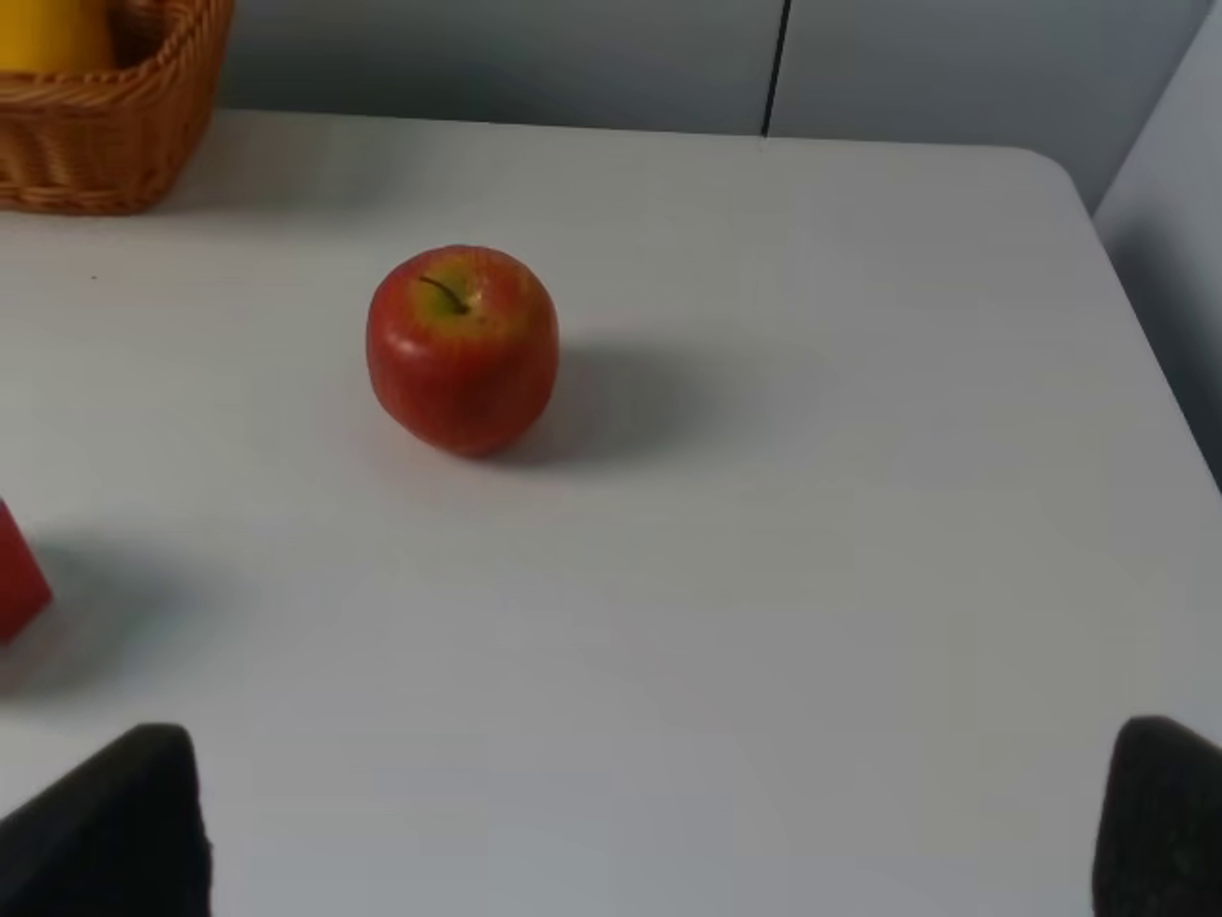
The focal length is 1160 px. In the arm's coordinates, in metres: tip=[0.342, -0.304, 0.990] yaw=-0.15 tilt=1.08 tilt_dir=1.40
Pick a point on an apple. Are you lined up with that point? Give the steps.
Apple: at (461, 346)
Spot straight below the gripper: below the image
Error right in the image ≈ -0.041 m
Error up in the image ≈ 0.264 m
Image right, in the arm's axes = (cos(yaw), sin(yaw)) = (cos(-0.15), sin(-0.15)) = (0.989, -0.149)
Image up, in the arm's axes = (-sin(yaw), cos(yaw)) = (0.149, 0.989)
Move = error right × image right + error up × image up = -0.041 × (0.989, -0.149) + 0.264 × (0.149, 0.989) = (-0.001, 0.267) m
New position = tip + move = (0.342, -0.304) + (-0.001, 0.267) = (0.341, -0.037) m
Length of the move = √((-0.001)² + 0.267²) = 0.267 m
Lined up (within 0.02 m)? 0.267 ≥ 0.02, so no
